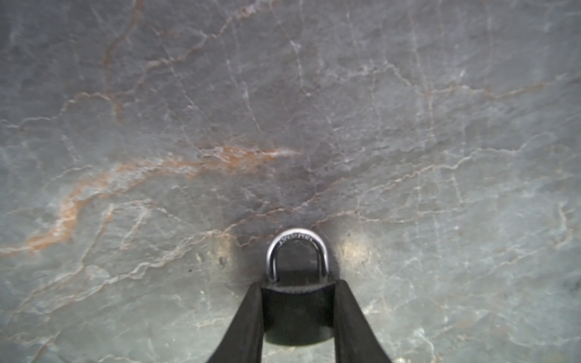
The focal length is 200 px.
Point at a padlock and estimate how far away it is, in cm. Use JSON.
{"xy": [299, 291], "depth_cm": 8.1}
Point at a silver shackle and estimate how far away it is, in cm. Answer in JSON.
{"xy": [295, 233], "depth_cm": 9.2}
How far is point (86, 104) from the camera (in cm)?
7.7
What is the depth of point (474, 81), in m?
0.08
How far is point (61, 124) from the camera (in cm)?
7.9
